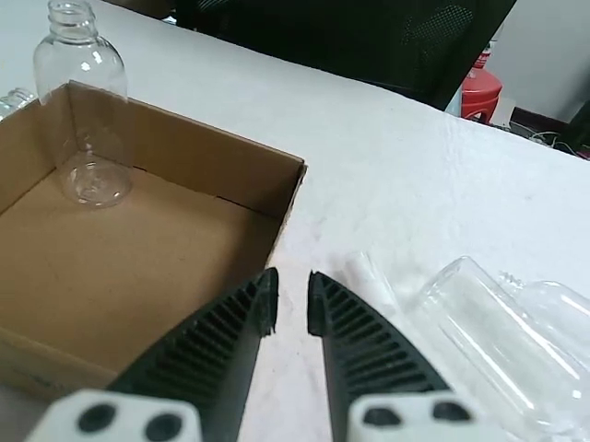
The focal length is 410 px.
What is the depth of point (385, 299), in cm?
25.4
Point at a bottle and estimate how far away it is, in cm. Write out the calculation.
Location: (78, 64)
Edges: (42, 110), (126, 95)
Apparent size = √((126 - 42)² + (110 - 95)²) = 85 px
True size ≈ 4.3 cm
Depth = focal length · true size / apparent size = 410 · 4.3 / 85 = 20.7 cm
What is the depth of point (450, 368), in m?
0.235
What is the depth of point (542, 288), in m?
0.297
